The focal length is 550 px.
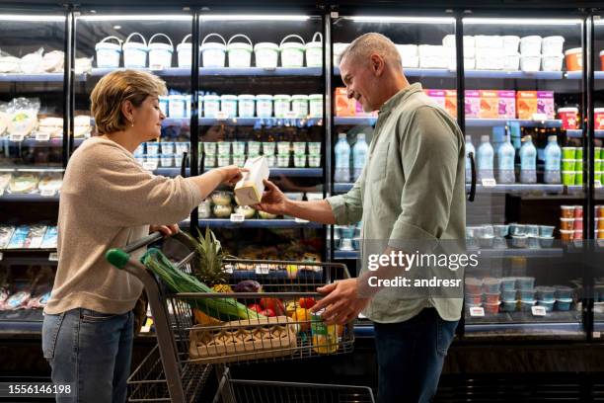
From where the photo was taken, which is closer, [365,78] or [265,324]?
[265,324]

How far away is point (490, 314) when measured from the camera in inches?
141

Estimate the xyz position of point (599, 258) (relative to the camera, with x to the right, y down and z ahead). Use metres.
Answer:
(1.96, 0.37, 3.60)

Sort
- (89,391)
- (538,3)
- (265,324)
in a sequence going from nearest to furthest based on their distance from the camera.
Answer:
(265,324) < (89,391) < (538,3)

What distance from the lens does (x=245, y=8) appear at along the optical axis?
11.1ft

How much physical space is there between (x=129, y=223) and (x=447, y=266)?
0.96 m

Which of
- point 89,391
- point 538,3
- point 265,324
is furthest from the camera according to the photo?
point 538,3

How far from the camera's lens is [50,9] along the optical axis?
3.35 meters

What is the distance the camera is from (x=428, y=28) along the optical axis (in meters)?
3.80

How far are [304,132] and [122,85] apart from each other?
207 centimetres

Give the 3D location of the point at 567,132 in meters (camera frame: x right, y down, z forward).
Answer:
(1.75, -0.45, 3.58)

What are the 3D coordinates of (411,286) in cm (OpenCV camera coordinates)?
(31, 24, 155)

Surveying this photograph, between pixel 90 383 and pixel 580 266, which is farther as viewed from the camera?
pixel 580 266

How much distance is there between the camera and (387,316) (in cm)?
160

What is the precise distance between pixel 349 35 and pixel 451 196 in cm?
259

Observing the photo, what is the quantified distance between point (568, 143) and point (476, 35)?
3.17 ft

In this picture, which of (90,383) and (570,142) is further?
(570,142)

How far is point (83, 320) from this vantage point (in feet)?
5.41

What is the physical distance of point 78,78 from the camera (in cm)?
348

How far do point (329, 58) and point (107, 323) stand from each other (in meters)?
2.26

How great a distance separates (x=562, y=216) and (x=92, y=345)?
3119mm

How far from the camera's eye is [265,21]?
3.91 meters

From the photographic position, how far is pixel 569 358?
3.26 m
